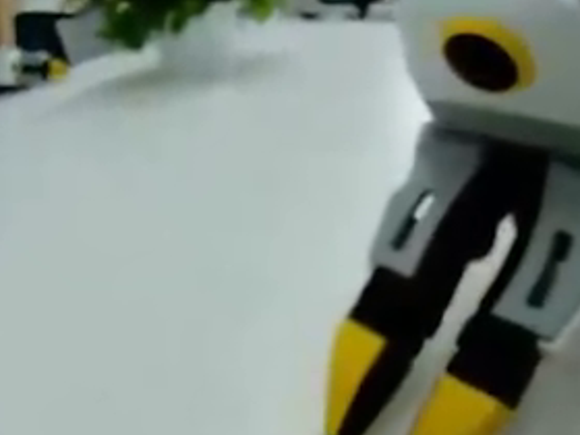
The depth of the surface at (x=369, y=59) is 31.8 inches.
Measured point to point, the surface at (x=25, y=336) and the surface at (x=367, y=119) are 15.5 inches apart.
In terms of distance to the camera, between the surface at (x=500, y=21) and the surface at (x=574, y=160) the larger belongs to the surface at (x=574, y=160).
